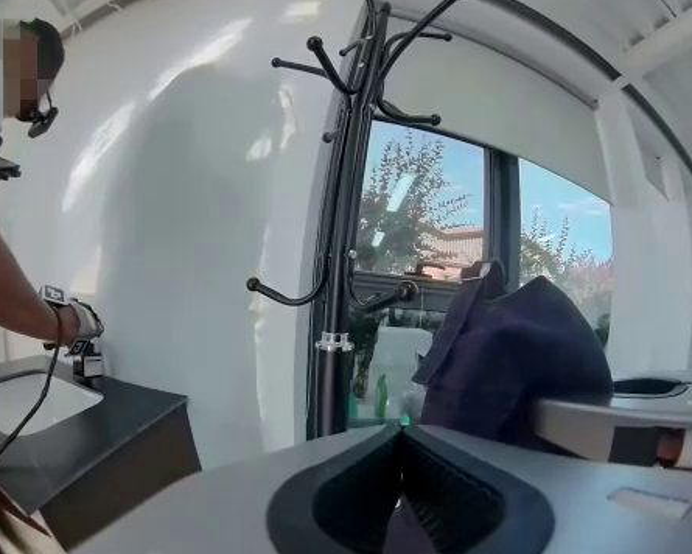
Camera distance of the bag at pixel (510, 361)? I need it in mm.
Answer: 92 mm.
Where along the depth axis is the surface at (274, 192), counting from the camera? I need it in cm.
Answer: 59.5 cm.
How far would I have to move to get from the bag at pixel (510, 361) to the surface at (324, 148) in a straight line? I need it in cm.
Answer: 66.4 cm.
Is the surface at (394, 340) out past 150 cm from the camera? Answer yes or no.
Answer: No.
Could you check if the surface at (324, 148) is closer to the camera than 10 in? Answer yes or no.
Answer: No.
